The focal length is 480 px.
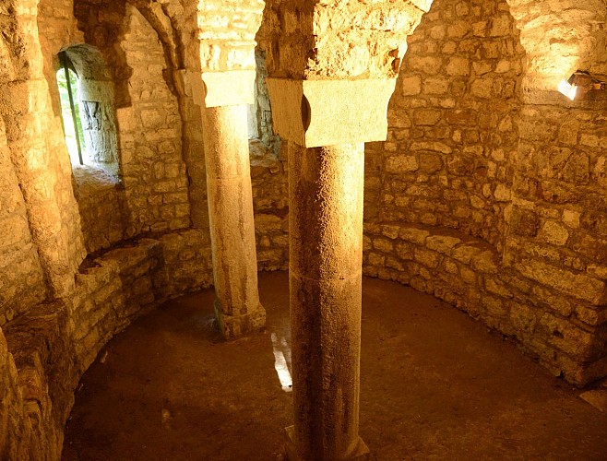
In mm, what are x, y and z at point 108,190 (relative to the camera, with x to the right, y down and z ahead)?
(-2158, -444, 5270)

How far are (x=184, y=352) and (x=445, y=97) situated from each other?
385cm

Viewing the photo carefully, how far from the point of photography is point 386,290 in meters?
5.80

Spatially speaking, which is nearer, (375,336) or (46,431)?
(46,431)

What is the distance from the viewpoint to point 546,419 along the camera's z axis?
366 centimetres

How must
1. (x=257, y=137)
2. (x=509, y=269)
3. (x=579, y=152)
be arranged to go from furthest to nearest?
(x=257, y=137) > (x=509, y=269) > (x=579, y=152)

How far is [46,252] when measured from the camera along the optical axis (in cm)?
387

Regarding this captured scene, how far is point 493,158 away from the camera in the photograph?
16.1ft

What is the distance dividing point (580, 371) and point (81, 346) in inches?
170

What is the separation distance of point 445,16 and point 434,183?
5.93 feet

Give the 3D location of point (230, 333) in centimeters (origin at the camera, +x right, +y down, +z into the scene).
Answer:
(-73, 102, 475)

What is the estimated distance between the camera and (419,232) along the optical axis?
18.4ft

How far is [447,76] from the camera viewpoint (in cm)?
518

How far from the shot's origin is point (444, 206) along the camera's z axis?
556 centimetres

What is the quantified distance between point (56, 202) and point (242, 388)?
2220 millimetres

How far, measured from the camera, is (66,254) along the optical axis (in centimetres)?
410

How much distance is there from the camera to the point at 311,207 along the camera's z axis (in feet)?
7.47

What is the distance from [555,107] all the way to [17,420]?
425 centimetres

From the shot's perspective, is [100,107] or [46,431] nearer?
[46,431]

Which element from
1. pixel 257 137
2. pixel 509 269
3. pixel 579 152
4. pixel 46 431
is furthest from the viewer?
pixel 257 137

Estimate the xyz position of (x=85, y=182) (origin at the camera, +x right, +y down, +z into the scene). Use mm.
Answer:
(-2436, -541, 5320)

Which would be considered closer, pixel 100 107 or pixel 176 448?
pixel 176 448

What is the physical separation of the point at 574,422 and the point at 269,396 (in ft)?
7.74
